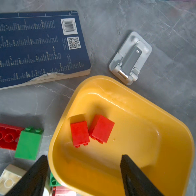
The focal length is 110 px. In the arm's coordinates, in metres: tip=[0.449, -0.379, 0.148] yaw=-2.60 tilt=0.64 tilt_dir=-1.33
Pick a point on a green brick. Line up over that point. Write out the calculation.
Green brick: pixel (29, 144)
Spot straight below the gripper: (72, 138)
Error right in the picture ≈ -0.069 m
Error up in the picture ≈ -0.004 m
Picture right, in the arm's axes = (cos(yaw), sin(yaw)) = (cos(-2.60), sin(-2.60)) = (-0.857, -0.516)
Picture up, in the arm's axes = (-sin(yaw), cos(yaw)) = (0.516, -0.857)
Move = error right * picture right + error up * picture up = -0.069 * (-0.857, -0.516) + (-0.004) * (0.516, -0.857) = (0.057, 0.039) m
Target = tip + move = (0.449, -0.379) + (0.057, 0.039) = (0.506, -0.340) m
Distance to move = sqrt(0.057^2 + 0.039^2) = 0.069 m
Lined up to begin with (within 0.02 m)? 0.069 >= 0.02, so no
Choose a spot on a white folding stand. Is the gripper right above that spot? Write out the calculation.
White folding stand: pixel (129, 57)
Spot straight below the gripper: (72, 138)
Error right in the picture ≈ 0.118 m
Error up in the picture ≈ 0.151 m
Picture right, in the arm's axes = (cos(yaw), sin(yaw)) = (cos(-2.60), sin(-2.60)) = (-0.857, -0.516)
Picture up, in the arm's axes = (-sin(yaw), cos(yaw)) = (0.516, -0.857)
Move = error right * picture right + error up * picture up = 0.118 * (-0.857, -0.516) + 0.151 * (0.516, -0.857) = (-0.023, -0.190) m
Target = tip + move = (0.449, -0.379) + (-0.023, -0.190) = (0.426, -0.569) m
Distance to move = sqrt((-0.023)^2 + (-0.190)^2) = 0.191 m
Lined up (within 0.02 m)? 0.191 >= 0.02, so no
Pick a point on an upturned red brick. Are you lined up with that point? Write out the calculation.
Upturned red brick: pixel (3, 136)
Spot straight below the gripper: (72, 138)
Error right in the picture ≈ -0.110 m
Error up in the picture ≈ 0.007 m
Picture right, in the arm's axes = (cos(yaw), sin(yaw)) = (cos(-2.60), sin(-2.60)) = (-0.857, -0.516)
Picture up, in the arm's axes = (-sin(yaw), cos(yaw)) = (0.516, -0.857)
Move = error right * picture right + error up * picture up = -0.110 * (-0.857, -0.516) + 0.007 * (0.516, -0.857) = (0.098, 0.051) m
Target = tip + move = (0.449, -0.379) + (0.098, 0.051) = (0.547, -0.328) m
Distance to move = sqrt(0.098^2 + 0.051^2) = 0.110 m
Lined up (within 0.02 m)? 0.110 >= 0.02, so no
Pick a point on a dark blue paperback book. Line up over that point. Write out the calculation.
Dark blue paperback book: pixel (29, 49)
Spot straight below the gripper: (72, 138)
Error right in the picture ≈ -0.081 m
Error up in the picture ≈ 0.153 m
Picture right, in the arm's axes = (cos(yaw), sin(yaw)) = (cos(-2.60), sin(-2.60)) = (-0.857, -0.516)
Picture up, in the arm's axes = (-sin(yaw), cos(yaw)) = (0.516, -0.857)
Move = error right * picture right + error up * picture up = -0.081 * (-0.857, -0.516) + 0.153 * (0.516, -0.857) = (0.148, -0.089) m
Target = tip + move = (0.449, -0.379) + (0.148, -0.089) = (0.597, -0.468) m
Distance to move = sqrt(0.148^2 + (-0.089)^2) = 0.173 m
Lined up to begin with (within 0.02 m)? 0.173 >= 0.02, so no
